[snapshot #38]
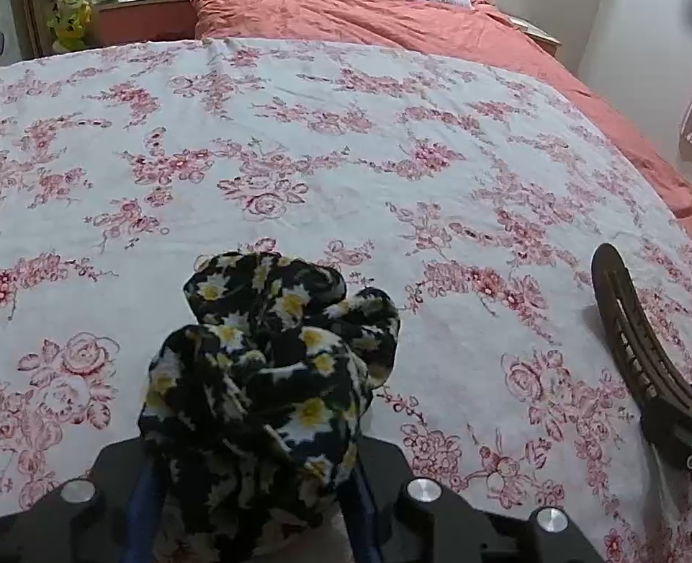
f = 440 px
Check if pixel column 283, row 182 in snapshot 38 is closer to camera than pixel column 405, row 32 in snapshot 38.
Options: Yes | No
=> Yes
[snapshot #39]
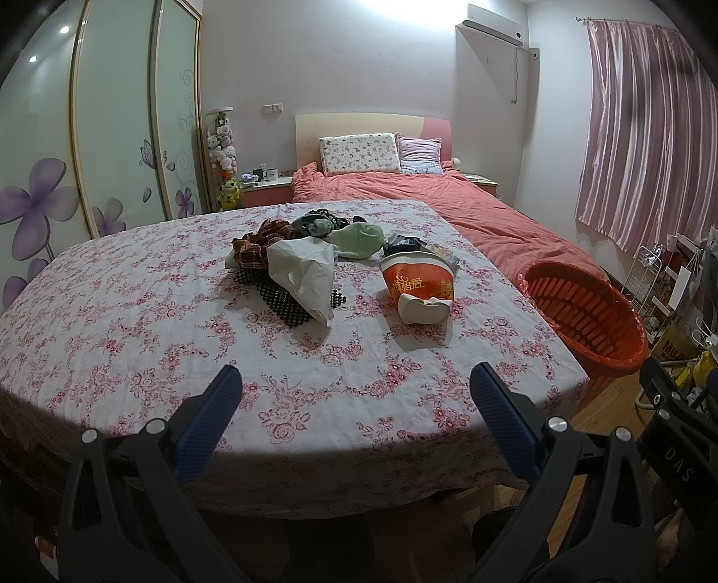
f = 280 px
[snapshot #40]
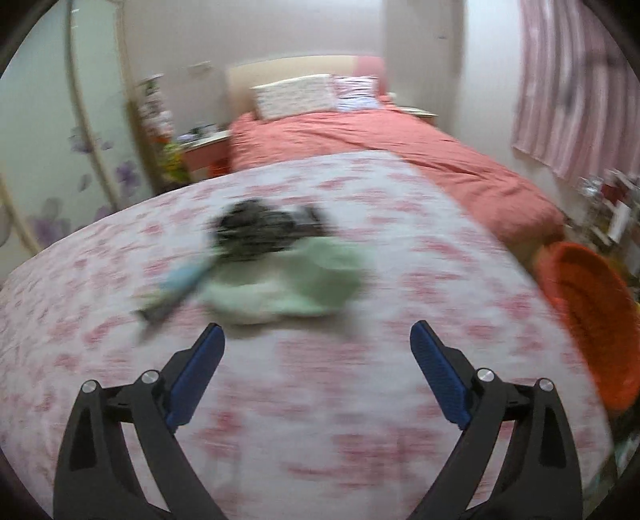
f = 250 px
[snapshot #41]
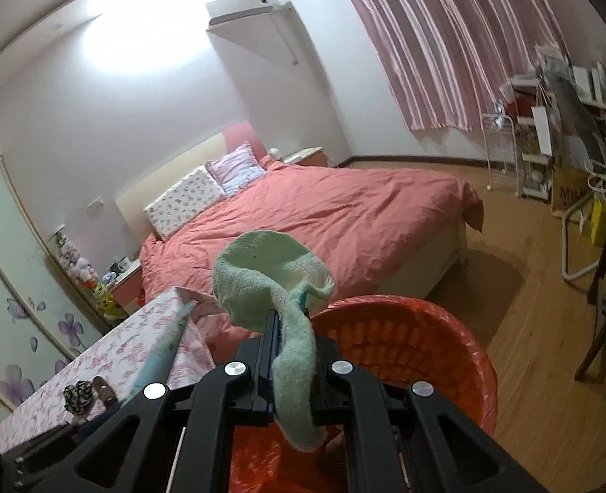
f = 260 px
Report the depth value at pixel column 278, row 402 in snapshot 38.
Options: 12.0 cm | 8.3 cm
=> 8.3 cm
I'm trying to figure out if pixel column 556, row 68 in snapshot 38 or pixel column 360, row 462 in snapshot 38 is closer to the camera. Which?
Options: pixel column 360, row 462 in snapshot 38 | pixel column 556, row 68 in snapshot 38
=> pixel column 360, row 462 in snapshot 38
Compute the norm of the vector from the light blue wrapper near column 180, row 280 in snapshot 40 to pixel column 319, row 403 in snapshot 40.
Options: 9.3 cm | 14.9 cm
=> 14.9 cm
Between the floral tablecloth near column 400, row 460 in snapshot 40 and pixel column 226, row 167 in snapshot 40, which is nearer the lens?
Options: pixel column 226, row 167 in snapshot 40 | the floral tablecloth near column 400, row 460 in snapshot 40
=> the floral tablecloth near column 400, row 460 in snapshot 40
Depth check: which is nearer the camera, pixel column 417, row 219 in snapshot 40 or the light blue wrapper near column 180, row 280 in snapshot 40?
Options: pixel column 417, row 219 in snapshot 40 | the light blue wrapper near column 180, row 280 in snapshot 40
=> the light blue wrapper near column 180, row 280 in snapshot 40
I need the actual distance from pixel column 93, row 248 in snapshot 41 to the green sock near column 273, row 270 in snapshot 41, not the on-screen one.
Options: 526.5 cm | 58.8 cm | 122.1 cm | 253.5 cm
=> 253.5 cm
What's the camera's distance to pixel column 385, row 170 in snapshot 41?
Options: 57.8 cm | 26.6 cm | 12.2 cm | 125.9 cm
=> 125.9 cm
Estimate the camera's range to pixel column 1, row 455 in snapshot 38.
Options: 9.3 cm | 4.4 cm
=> 9.3 cm
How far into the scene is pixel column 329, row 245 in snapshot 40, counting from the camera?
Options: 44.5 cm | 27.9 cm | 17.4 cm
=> 17.4 cm
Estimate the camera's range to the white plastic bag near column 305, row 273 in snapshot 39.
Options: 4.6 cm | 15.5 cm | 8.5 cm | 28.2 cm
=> 28.2 cm
